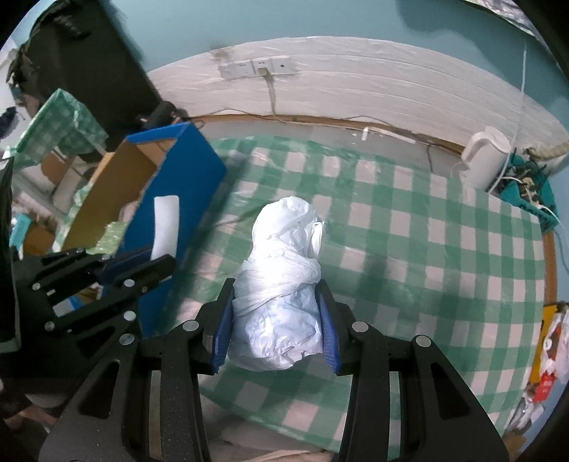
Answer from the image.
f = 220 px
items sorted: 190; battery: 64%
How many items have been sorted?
190 items have been sorted.
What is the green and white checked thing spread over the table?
It is a tablecloth.
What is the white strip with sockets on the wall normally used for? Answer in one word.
Power
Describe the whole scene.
A black robot gripper is holding a bundled white plastic bag above a table with a green and white checked cloth. A blue-sided box stands to the left, and a white object and some cables are near the wall at the back. There is clutter around the edges of the table.
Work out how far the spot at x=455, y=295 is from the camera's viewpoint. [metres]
0.211 metres.
